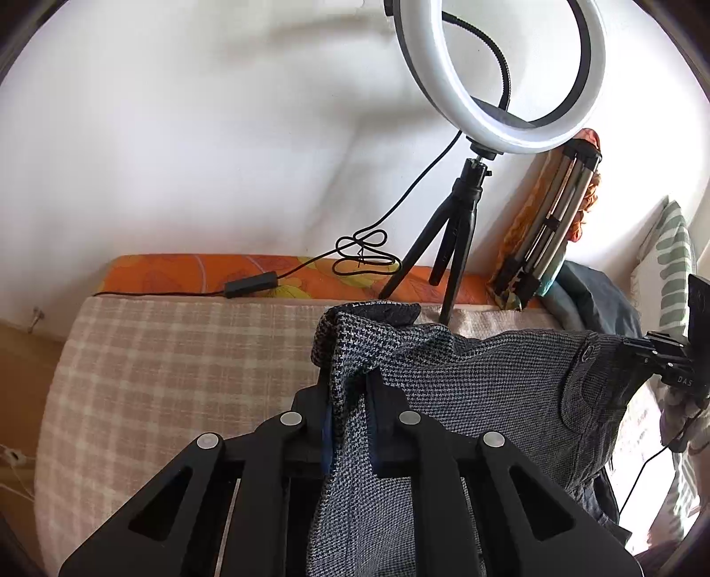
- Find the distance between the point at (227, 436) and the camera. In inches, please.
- ~8.0 inches.
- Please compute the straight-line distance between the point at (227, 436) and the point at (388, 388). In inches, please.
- ~7.3 inches.
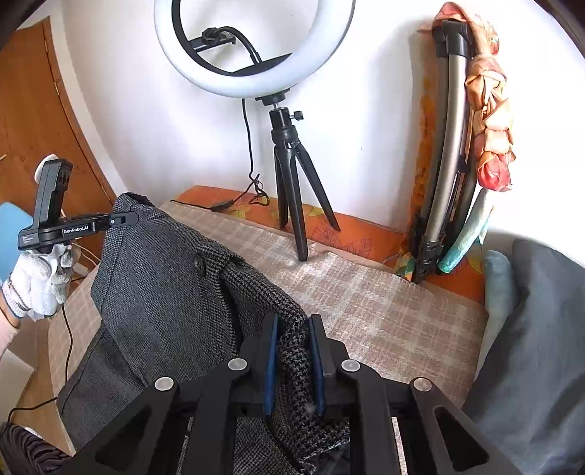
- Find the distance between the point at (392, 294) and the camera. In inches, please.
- ~10.6 inches.
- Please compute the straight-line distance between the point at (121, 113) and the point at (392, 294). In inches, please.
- ~44.3 inches.
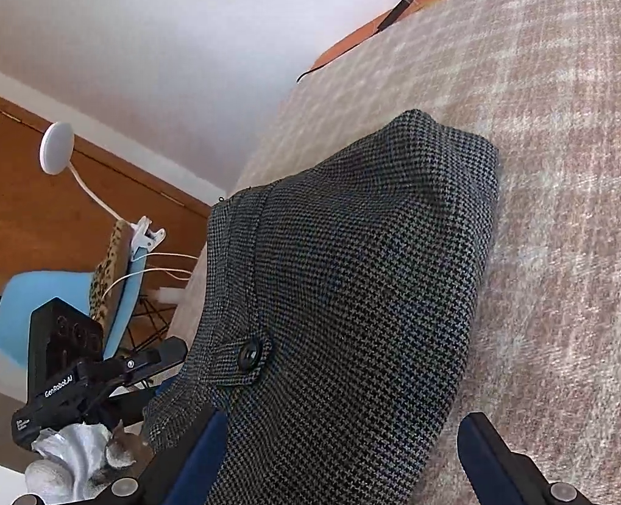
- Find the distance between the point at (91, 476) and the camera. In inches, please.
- ~8.4 inches.
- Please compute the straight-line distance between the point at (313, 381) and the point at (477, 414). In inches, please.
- ~2.9 inches.
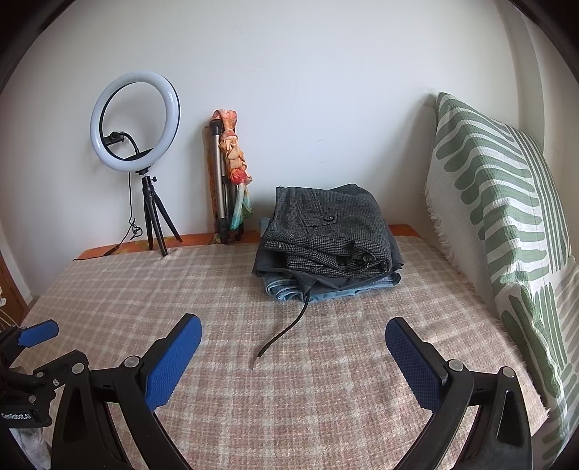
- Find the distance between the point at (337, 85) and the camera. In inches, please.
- ~16.8 inches.
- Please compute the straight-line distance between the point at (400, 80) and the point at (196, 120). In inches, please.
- ~21.2 inches.
